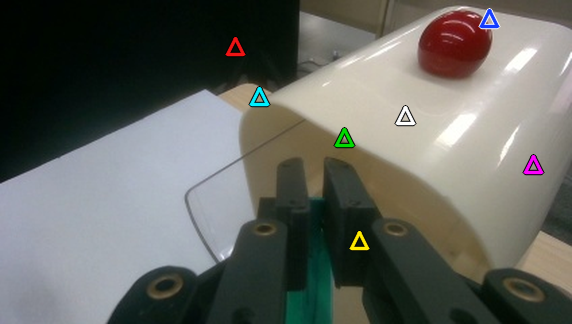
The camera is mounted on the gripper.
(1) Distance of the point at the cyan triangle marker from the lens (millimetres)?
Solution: Depth: 541 millimetres.
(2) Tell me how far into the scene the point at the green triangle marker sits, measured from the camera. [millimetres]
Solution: 95 millimetres, roughly.
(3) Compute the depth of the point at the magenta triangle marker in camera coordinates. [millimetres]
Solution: Maybe 100 millimetres.
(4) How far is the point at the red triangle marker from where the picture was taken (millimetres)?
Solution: I'd estimate 1173 millimetres.
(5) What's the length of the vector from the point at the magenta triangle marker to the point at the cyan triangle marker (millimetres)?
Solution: That's roughly 476 millimetres.
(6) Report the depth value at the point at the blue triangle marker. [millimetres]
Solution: I'd say 163 millimetres.
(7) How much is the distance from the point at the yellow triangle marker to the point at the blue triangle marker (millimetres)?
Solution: ~164 millimetres
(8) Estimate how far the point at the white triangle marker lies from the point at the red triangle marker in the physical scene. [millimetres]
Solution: Somewhere around 1185 millimetres.
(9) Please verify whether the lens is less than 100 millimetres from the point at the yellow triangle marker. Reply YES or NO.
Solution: YES
